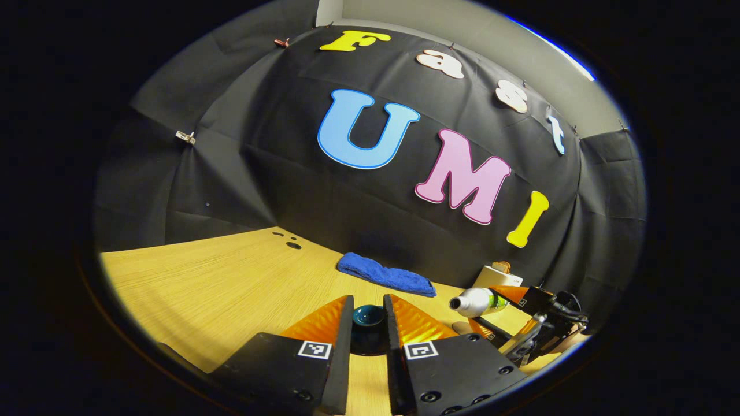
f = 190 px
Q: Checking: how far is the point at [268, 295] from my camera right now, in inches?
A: Looks like 10.2 inches.
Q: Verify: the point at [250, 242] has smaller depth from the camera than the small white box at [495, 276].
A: Yes.
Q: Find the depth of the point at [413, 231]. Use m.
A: Roughly 0.641 meters.
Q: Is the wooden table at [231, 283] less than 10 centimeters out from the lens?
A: No.
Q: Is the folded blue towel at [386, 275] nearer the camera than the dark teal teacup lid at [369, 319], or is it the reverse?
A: Closer: the dark teal teacup lid
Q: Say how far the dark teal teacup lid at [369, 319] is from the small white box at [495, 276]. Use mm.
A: Close to 696 millimeters.
